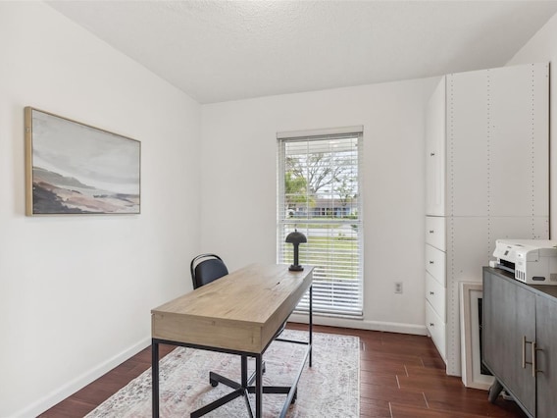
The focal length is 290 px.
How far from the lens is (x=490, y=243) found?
212 cm

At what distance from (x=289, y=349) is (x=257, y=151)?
7.25 feet

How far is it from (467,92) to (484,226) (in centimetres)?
103

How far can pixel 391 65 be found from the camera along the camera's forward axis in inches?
105

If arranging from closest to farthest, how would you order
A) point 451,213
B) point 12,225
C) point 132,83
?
point 12,225 < point 451,213 < point 132,83

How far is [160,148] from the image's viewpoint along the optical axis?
120 inches

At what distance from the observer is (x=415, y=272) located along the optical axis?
9.65 feet

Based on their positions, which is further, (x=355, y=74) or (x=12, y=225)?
(x=355, y=74)

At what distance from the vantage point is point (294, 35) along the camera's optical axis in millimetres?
2241

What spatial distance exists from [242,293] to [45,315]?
1376 millimetres

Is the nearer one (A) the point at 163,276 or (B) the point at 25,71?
(B) the point at 25,71

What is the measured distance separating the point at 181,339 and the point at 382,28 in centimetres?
244

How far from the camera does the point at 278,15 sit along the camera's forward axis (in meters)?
2.00

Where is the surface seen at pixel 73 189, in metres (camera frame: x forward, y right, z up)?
(2.10, -1.44, 0.13)

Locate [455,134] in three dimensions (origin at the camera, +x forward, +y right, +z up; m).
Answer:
(2.17, 1.38, 0.57)

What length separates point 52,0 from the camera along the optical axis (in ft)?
6.35

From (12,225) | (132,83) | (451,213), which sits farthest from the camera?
(132,83)

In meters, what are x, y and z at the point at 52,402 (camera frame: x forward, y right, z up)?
(1.98, -1.49, -1.29)

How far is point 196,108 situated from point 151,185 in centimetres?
129

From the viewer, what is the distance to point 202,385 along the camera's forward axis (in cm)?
214

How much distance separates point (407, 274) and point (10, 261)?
320cm

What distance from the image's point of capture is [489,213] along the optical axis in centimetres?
211
